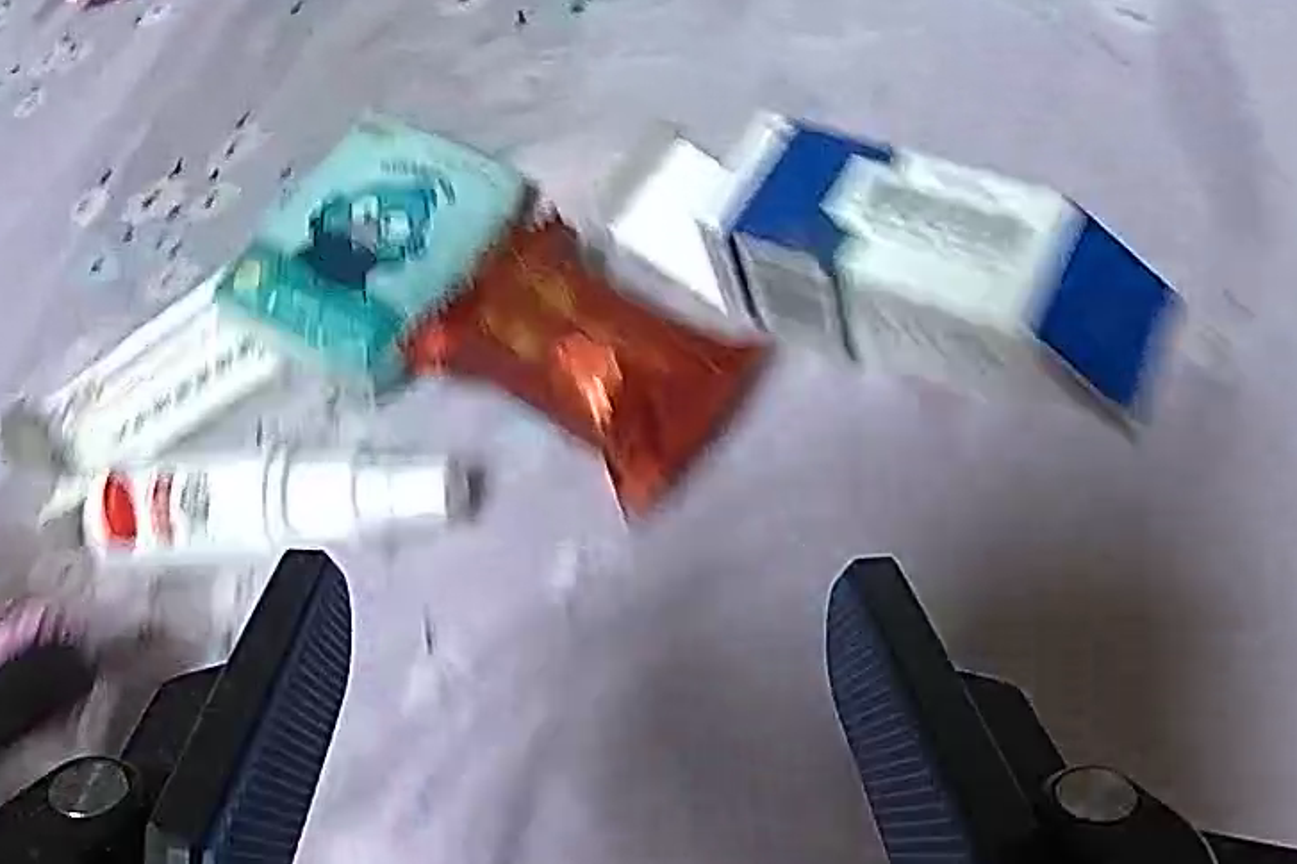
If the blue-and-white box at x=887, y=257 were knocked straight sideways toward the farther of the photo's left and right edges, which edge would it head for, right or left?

Left.

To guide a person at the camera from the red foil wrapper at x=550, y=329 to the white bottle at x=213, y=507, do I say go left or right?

Left.

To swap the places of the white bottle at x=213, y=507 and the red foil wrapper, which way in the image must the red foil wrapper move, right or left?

Left.

